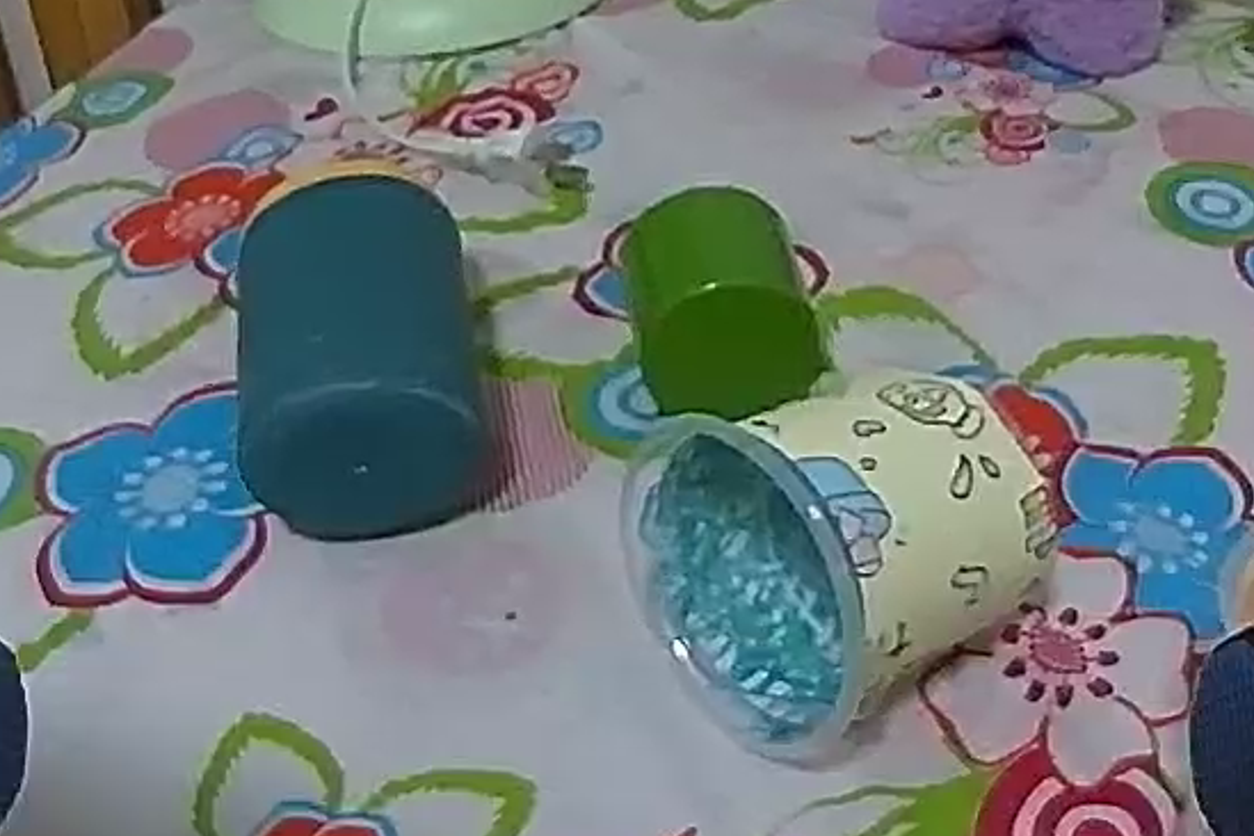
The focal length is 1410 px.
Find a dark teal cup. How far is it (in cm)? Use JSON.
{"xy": [366, 359], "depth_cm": 33.7}
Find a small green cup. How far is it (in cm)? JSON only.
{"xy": [725, 302], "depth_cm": 36.8}
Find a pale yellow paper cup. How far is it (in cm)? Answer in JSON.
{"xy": [839, 565], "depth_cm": 26.6}
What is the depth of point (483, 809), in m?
0.285
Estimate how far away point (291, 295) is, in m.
0.364
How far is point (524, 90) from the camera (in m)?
0.573
